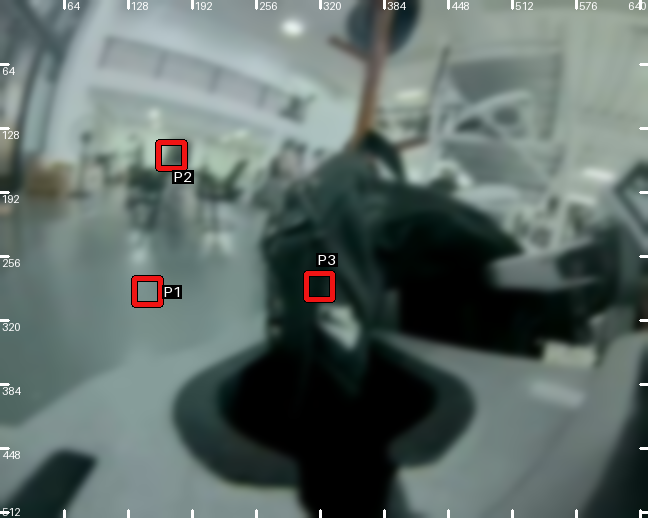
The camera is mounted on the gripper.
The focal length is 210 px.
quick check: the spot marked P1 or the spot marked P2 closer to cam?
the spot marked P1
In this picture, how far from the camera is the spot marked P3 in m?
0.07 m
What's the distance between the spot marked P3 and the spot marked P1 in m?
1.67 m
